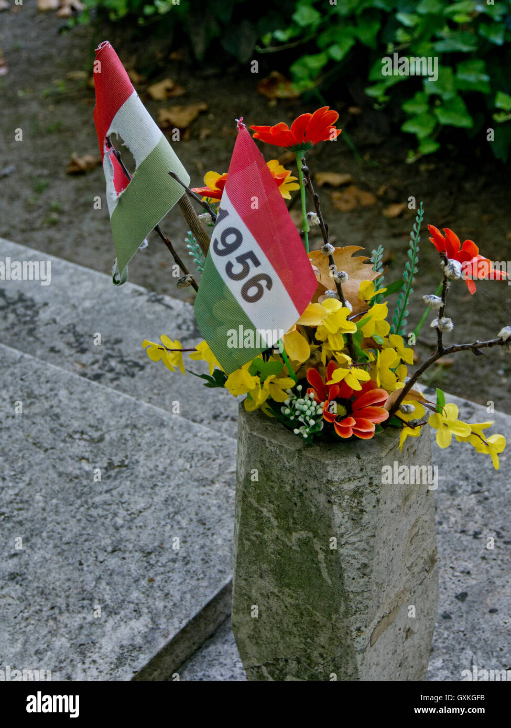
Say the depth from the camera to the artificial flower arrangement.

94.3 cm.

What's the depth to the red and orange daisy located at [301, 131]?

94.9 cm.

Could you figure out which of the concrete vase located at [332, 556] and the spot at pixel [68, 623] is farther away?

The spot at pixel [68, 623].

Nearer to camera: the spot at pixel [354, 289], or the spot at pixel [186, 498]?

The spot at pixel [354, 289].

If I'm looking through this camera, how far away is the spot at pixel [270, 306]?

90.0 cm.

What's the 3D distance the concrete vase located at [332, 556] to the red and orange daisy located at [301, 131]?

38.9 cm.

